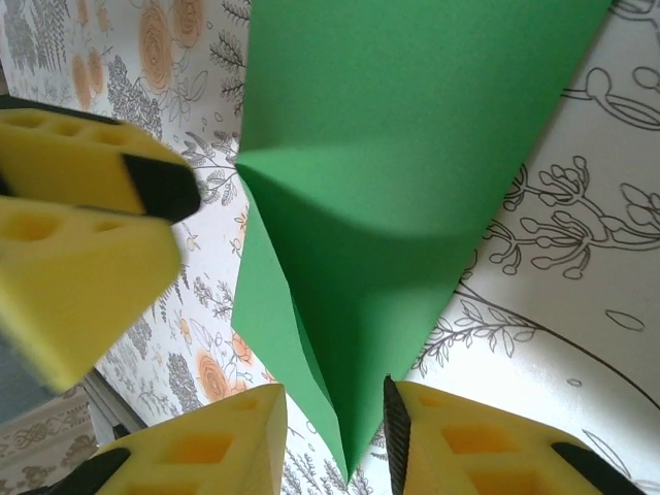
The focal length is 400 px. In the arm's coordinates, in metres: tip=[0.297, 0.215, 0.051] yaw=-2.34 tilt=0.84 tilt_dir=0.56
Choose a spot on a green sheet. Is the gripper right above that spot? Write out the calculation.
Green sheet: at (395, 118)
Spot straight below the gripper: (434, 342)
Error right in the image ≈ -0.013 m
Error up in the image ≈ 0.064 m
Image right, in the arm's axes = (cos(yaw), sin(yaw)) = (cos(-2.34), sin(-2.34)) = (-0.696, -0.718)
Image up, in the arm's axes = (-sin(yaw), cos(yaw)) = (0.718, -0.696)
Move = error right · image right + error up · image up = -0.013 · (-0.696, -0.718) + 0.064 · (0.718, -0.696) = (0.055, -0.035) m
New position = tip + move = (0.297, 0.215) + (0.055, -0.035) = (0.352, 0.180) m
Length of the move = √(0.055² + (-0.035)²) = 0.065 m
Lined up (within 0.02 m)? 0.065 ≥ 0.02, so no
